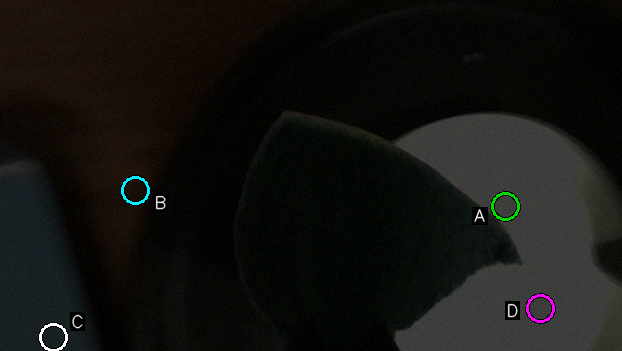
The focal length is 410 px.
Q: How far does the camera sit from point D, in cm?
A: Point D sits about 22.0 cm away.
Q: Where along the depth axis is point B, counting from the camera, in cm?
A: The depth is 19.7 cm.
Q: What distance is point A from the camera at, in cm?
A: I'd say 22.1 cm.
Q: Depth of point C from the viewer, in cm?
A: Close to 18.5 cm.
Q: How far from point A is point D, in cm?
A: Close to 6.3 cm.
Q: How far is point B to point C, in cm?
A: That's roughly 7.3 cm.
